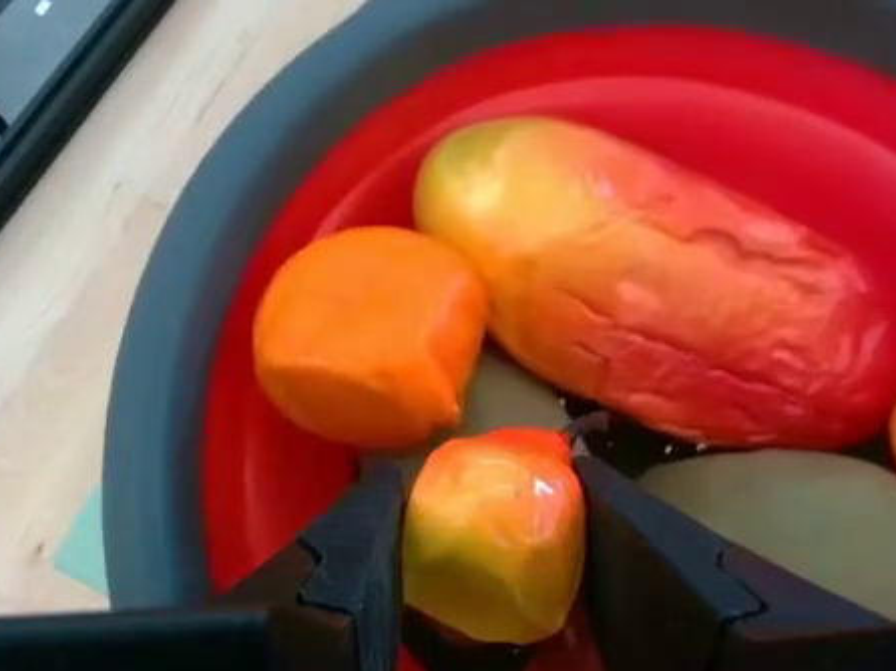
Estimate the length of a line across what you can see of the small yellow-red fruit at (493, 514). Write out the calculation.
Real size ≈ 2.9 cm
Edge pixels: (493, 430), (493, 641)
Apparent size = 641 − 430 = 211 px
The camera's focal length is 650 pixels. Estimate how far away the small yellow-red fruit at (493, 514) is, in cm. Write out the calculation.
Distance from the camera = focal length × real size / apparent size = 650 × 2.9 / 211 = 8.9 cm
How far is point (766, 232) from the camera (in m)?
0.125
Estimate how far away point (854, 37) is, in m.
0.135
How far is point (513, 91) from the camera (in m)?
0.140
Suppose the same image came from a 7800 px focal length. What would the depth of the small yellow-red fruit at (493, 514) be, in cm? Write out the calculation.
Distance from the camera = focal length × real size / apparent size = 7800 × 2.9 / 211 = 107.2 cm
